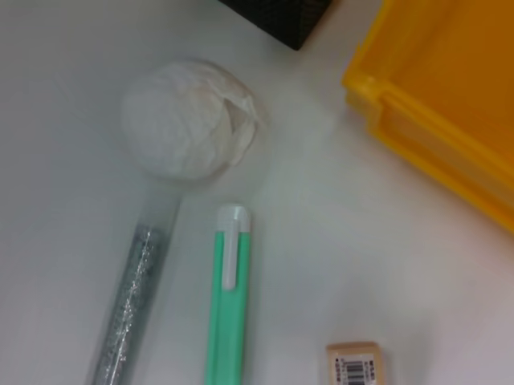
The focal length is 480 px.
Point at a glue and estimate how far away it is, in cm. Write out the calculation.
Location: (227, 297)
Endpoints: (212, 294), (247, 296)
Apparent span = √((247 − 212)² + (296 − 294)²) = 35 px
True span ≈ 1.5 cm
Depth = focal length × true span ÷ apparent span = 480 × 1.5 ÷ 35 = 20.6 cm
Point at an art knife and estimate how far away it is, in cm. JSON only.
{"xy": [228, 321], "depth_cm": 21.0}
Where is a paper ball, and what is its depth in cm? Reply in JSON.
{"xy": [189, 120], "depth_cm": 20.6}
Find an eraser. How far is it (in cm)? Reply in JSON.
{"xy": [354, 364], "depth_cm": 20.4}
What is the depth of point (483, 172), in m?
0.168
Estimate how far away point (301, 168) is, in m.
0.226
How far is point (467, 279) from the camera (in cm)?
21.7
